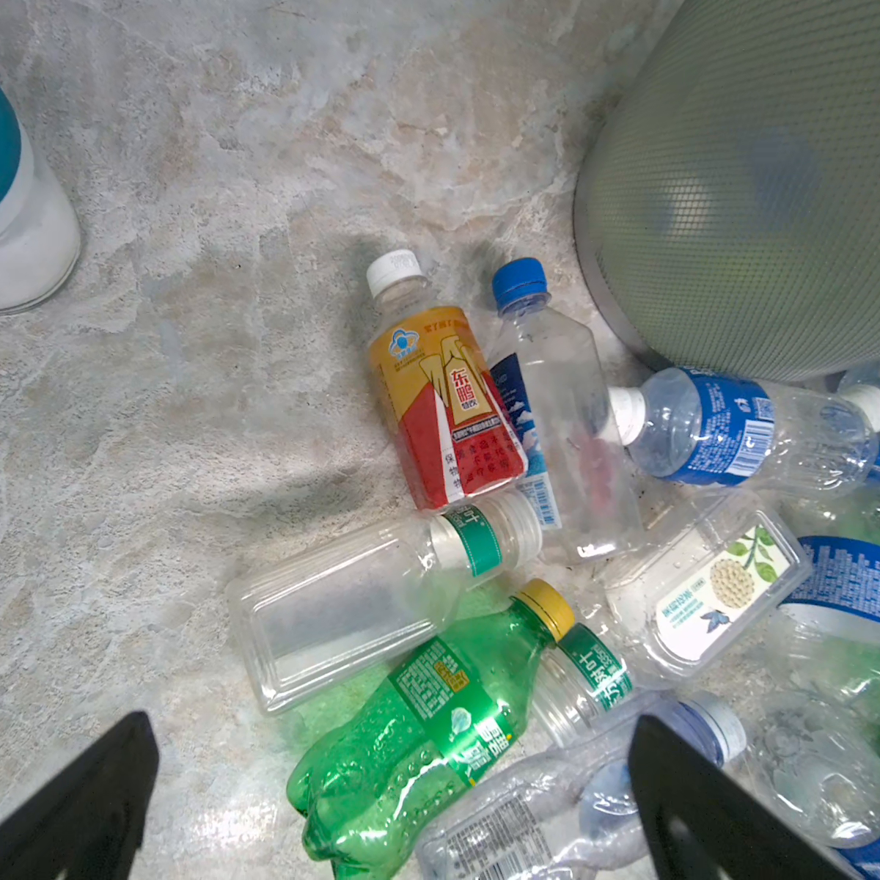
Along the image's horizontal, which way should someone push the green bottle at (389, 768) to move it toward the yellow cap at (541, 597), right or left?
right
If the photo is revealed on screen with a downward wipe, which of the yellow cap at (541, 597) or the green bottle at (389, 768) shows up first?
the yellow cap
In a horizontally mirrored copy of this shot, the yellow cap at (541, 597) sits on which side of the green bottle at (389, 768), left or right?
left
